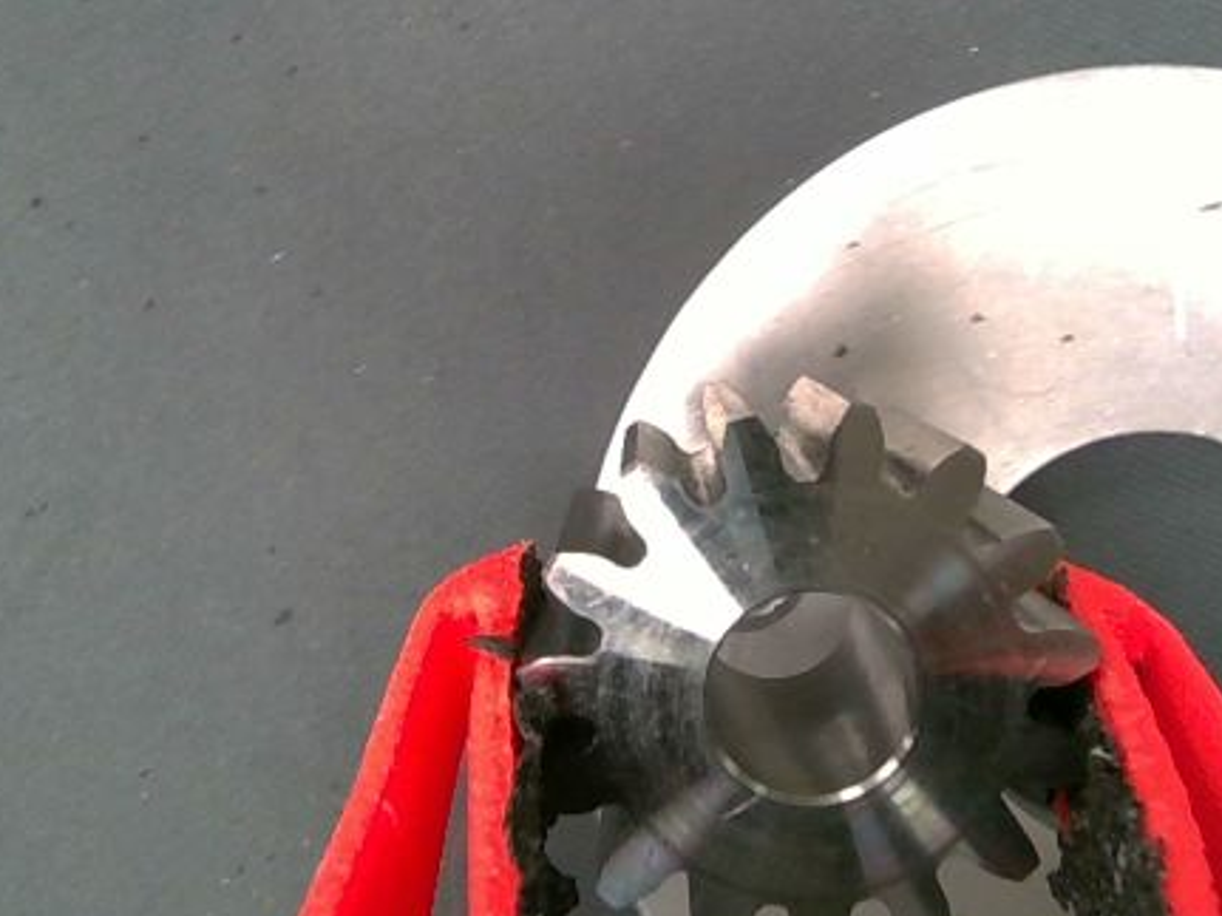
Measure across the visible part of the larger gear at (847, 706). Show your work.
Physical size ≈ 3.9 cm
Edge pixels: (549, 571), (1042, 795)
Apparent size = √((1042 − 549)² + (795 − 571)²) = 542 px
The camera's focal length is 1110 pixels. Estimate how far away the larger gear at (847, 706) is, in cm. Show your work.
Distance from the camera = focal length × physical size ÷ apparent size = 1110 × 3.9 ÷ 542 = 8.0 cm
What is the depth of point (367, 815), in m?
0.068
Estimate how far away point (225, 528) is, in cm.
13.9
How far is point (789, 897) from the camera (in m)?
0.076
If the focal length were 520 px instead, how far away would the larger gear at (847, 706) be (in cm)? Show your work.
Distance from the camera = focal length × physical size ÷ apparent size = 520 × 3.9 ÷ 542 = 3.7 cm
